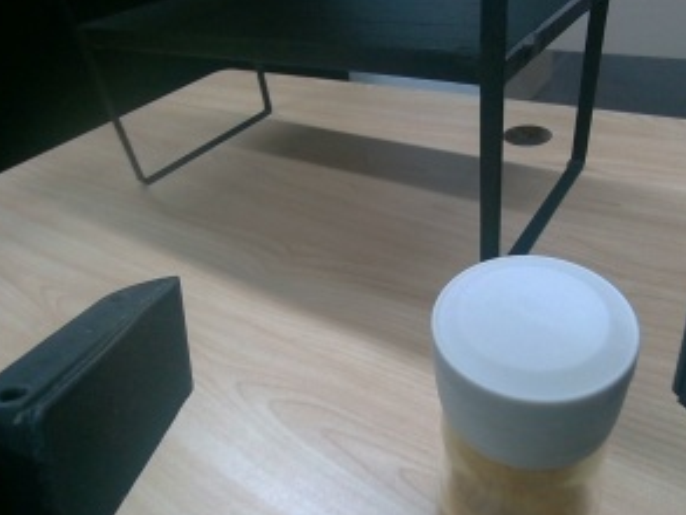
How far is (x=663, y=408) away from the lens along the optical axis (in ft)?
1.019

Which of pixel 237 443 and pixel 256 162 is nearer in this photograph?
pixel 237 443

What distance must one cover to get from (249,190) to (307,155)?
0.103 m

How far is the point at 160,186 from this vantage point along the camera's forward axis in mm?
693

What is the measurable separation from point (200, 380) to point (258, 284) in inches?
4.50

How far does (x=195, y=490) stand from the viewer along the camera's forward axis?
0.330 metres

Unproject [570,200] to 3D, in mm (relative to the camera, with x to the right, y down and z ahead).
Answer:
(236, -60, 511)

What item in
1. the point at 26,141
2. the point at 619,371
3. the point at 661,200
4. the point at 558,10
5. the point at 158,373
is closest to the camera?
the point at 158,373

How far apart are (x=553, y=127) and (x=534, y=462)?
0.561 m

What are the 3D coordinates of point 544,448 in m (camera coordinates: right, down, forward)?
(0.071, 0.068, 0.174)

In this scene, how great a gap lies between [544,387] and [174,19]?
20.68 inches

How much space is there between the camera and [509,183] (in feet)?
1.812

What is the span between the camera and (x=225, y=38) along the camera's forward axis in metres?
0.439

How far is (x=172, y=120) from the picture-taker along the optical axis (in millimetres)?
883

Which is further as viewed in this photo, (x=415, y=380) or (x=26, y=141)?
(x=26, y=141)

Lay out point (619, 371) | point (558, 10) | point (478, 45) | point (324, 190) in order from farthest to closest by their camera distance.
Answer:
1. point (324, 190)
2. point (558, 10)
3. point (478, 45)
4. point (619, 371)

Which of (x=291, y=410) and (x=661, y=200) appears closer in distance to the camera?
(x=291, y=410)

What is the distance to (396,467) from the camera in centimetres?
31.6

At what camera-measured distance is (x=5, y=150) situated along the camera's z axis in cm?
110.3

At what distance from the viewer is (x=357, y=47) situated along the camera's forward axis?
1.169 feet

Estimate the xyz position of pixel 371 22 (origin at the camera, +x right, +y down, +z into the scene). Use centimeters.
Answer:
(2.3, -18.6, 40.2)

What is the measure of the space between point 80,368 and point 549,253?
0.442 meters

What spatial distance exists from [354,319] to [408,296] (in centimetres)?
5.2
